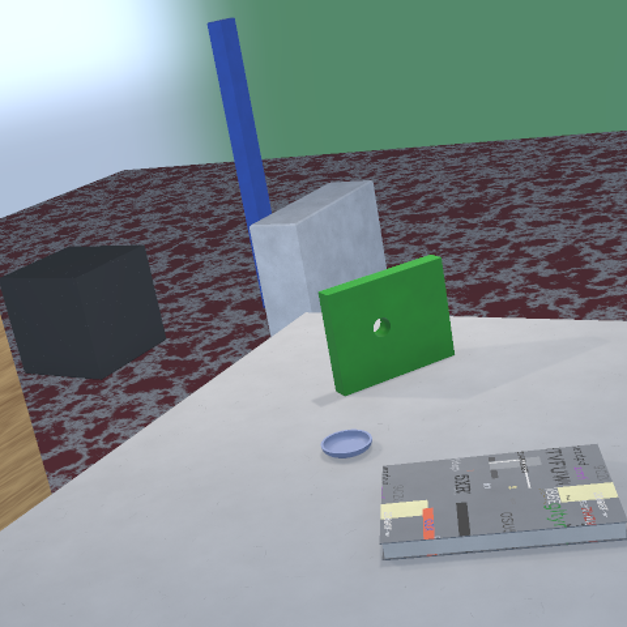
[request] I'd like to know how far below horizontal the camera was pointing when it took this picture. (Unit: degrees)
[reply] 19
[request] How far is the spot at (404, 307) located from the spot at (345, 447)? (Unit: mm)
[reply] 208
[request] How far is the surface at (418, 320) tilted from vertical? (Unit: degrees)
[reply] 0
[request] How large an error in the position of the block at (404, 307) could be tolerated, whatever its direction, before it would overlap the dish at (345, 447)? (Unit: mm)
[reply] 106
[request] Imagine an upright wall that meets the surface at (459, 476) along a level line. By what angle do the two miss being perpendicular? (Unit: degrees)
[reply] 0
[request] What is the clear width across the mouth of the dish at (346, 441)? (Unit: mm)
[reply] 47
